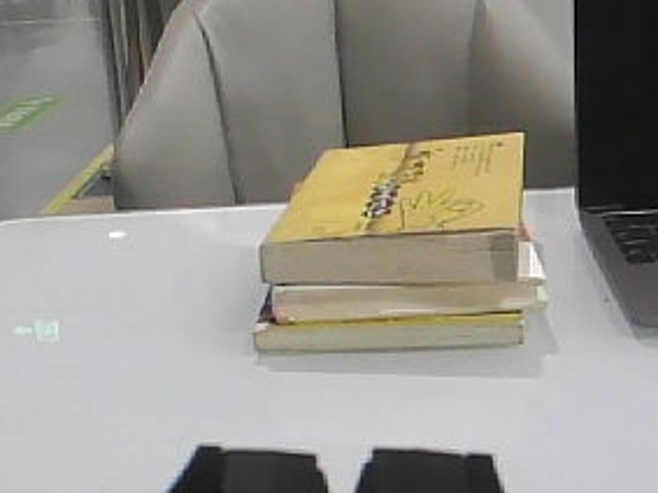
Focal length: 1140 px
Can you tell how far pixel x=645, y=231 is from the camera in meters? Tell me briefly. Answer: Roughly 0.769 m from the viewpoint.
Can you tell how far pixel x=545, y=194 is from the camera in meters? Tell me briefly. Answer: Roughly 0.900 m from the viewpoint.
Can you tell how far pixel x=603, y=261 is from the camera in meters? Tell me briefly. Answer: Roughly 0.731 m from the viewpoint.
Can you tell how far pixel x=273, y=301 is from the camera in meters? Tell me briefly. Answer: Roughly 0.643 m from the viewpoint.
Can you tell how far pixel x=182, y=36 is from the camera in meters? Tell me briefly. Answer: Roughly 1.067 m from the viewpoint.
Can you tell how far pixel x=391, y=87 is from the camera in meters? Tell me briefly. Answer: Roughly 1.173 m from the viewpoint.
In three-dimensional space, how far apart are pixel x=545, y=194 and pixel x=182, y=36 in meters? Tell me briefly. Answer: roughly 0.380 m
